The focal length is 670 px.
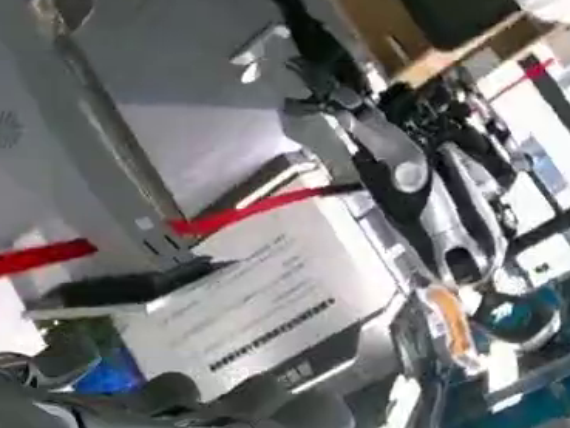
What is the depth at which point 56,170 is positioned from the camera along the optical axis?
1.44 metres

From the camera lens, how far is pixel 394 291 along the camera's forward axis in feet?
29.67

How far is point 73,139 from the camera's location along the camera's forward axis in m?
1.46

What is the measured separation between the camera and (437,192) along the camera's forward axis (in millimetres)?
2005

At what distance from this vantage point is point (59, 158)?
1.42 m

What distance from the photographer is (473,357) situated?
2.31m

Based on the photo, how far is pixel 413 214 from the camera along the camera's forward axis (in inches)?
78.96

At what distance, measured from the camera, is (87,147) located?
4.878 feet
